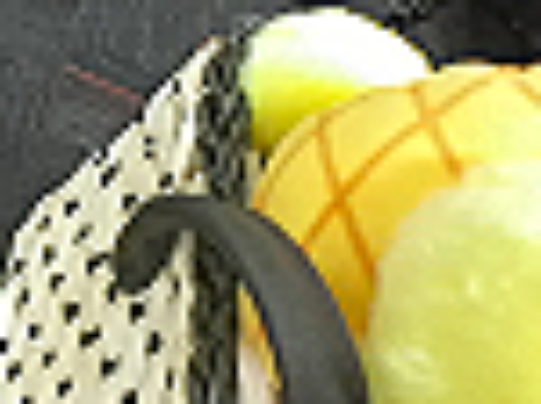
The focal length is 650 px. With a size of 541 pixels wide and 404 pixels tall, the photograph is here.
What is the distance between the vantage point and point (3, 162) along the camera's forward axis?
0.74 m

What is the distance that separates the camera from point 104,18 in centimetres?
88.1

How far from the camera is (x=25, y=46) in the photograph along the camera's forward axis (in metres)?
0.79

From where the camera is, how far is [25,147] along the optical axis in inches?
30.08

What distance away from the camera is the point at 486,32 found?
155.2 cm

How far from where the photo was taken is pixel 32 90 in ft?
2.58

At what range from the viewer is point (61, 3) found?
83.7cm

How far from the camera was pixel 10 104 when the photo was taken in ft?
2.50
